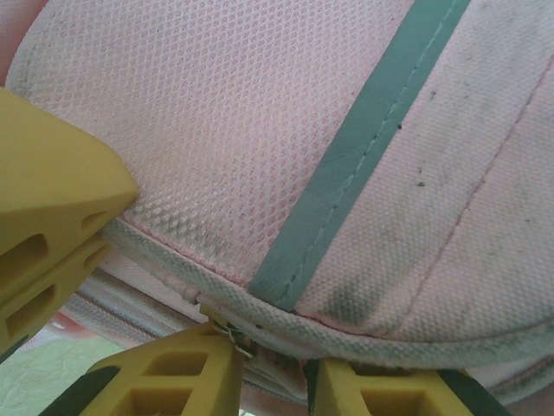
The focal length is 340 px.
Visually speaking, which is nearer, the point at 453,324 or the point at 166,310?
the point at 453,324

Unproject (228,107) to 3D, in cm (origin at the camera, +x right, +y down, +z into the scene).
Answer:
(-1.0, -2.0, 6.9)

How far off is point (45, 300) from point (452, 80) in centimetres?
9.1

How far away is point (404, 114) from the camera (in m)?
0.063

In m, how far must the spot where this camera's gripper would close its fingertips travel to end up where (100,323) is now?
0.050

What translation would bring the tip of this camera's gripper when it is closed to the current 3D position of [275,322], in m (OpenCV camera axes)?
(-0.001, -0.013, -0.032)

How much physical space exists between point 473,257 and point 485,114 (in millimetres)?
26

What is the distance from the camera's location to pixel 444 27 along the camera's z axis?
0.209 feet

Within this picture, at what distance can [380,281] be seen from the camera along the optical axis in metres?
0.062

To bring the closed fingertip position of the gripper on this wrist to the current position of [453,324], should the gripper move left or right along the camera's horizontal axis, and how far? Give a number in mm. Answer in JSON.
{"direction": "right", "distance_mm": 30}

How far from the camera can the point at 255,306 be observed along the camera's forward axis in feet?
0.204

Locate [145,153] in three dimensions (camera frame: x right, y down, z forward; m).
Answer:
(-0.026, -0.011, 0.070)

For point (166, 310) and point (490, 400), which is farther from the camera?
point (166, 310)

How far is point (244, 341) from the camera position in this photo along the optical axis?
0.231ft

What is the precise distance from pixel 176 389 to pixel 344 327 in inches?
1.25

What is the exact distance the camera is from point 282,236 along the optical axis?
6.4 cm

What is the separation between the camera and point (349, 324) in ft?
0.203

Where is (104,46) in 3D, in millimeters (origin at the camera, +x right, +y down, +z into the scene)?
(-37, -34, 73)

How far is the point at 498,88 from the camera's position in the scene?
62 millimetres

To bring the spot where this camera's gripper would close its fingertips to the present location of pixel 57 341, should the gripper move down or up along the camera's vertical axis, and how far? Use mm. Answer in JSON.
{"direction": "down", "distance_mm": 40}

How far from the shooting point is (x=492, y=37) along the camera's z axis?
6.3cm

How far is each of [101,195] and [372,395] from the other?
58mm
